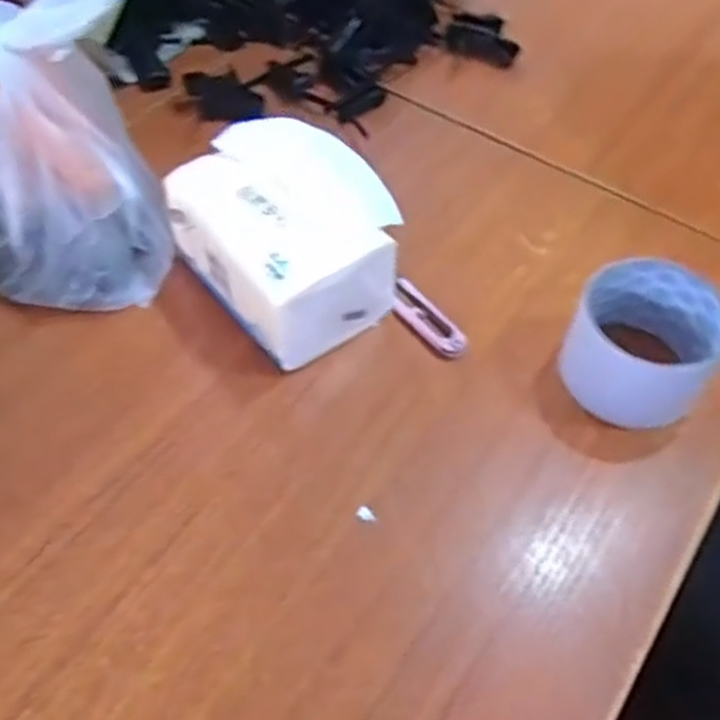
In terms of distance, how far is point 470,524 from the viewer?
1.371 ft

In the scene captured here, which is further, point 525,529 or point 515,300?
point 515,300

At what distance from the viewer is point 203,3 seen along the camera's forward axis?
2.239ft

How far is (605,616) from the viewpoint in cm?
39.1

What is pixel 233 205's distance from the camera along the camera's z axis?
1.446 feet

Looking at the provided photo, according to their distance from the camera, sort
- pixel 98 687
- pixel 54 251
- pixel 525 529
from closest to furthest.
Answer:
pixel 98 687, pixel 525 529, pixel 54 251

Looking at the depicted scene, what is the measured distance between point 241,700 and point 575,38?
2.025 ft

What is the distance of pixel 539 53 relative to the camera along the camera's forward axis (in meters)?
0.674

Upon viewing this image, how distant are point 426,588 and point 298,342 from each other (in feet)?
0.515

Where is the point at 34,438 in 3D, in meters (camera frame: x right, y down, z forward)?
(-0.189, 0.046, 0.438)

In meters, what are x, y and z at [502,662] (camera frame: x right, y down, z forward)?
(0.070, 0.149, 0.375)

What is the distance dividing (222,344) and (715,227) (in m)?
0.374

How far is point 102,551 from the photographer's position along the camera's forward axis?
39.7 cm

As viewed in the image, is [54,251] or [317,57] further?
[317,57]

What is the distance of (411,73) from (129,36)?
0.804 ft

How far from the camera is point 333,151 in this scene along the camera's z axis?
1.527 ft

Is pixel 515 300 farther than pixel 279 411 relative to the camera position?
Yes

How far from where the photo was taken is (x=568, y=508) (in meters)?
0.425

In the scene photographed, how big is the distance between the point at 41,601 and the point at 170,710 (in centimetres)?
8.7

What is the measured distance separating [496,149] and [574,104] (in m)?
0.102

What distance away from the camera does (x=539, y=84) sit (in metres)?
0.659

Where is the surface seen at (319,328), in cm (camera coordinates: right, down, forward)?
(-2.5, -1.9, 45.1)

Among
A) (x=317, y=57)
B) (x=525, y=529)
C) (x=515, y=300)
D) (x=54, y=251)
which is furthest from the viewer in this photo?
(x=317, y=57)
